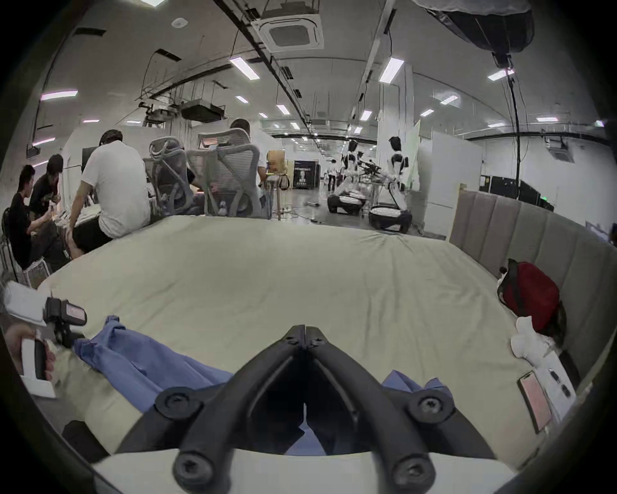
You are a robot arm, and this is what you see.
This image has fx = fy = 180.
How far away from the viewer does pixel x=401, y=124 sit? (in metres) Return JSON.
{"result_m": 4.277}
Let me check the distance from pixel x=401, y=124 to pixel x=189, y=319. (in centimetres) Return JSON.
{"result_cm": 633.1}
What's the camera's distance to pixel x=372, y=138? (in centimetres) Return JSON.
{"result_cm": 624.8}
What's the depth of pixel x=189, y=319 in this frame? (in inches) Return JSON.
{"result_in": 12.4}
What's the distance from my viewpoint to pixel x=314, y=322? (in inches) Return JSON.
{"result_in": 13.9}
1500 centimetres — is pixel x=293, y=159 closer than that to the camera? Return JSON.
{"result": true}
